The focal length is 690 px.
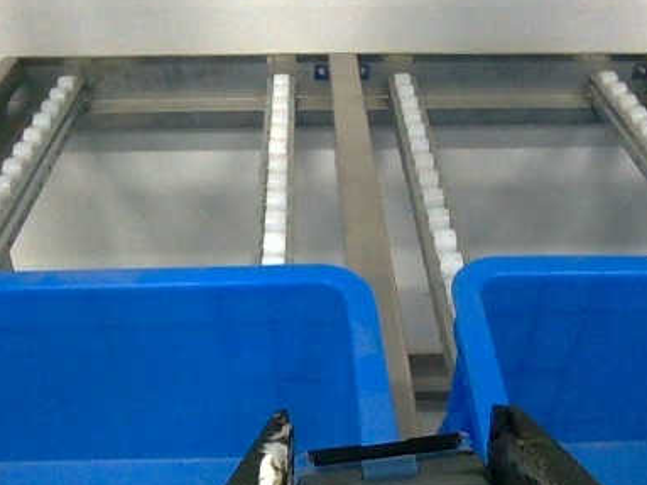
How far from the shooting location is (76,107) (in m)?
0.926

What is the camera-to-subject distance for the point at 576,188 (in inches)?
41.52

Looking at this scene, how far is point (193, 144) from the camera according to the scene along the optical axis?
3.324ft

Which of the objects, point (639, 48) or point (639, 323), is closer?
point (639, 323)

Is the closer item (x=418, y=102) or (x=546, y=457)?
(x=546, y=457)

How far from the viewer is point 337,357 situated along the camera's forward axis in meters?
0.381

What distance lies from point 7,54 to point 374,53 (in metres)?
0.503

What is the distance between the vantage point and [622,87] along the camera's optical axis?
944 mm

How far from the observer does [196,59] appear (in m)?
0.962

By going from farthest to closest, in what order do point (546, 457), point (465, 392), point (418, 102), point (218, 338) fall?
point (418, 102), point (218, 338), point (465, 392), point (546, 457)

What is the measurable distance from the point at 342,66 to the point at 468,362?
681mm

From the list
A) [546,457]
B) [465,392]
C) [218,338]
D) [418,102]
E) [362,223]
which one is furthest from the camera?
[418,102]

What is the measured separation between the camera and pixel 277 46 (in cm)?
96.7

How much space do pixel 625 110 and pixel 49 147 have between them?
73.9 cm

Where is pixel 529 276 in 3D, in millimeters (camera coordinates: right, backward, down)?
(110, -361, 18)

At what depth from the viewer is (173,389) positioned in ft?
1.340

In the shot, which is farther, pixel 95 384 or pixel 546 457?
pixel 95 384

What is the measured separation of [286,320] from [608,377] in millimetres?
205

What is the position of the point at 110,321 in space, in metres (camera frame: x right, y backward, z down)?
(-0.116, -0.375, 0.044)

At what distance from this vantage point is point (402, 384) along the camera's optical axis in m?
0.400

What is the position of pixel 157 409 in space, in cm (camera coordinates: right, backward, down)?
(-10.2, -42.0, 10.4)

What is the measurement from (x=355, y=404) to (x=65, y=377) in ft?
0.624

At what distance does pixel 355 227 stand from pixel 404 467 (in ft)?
1.882
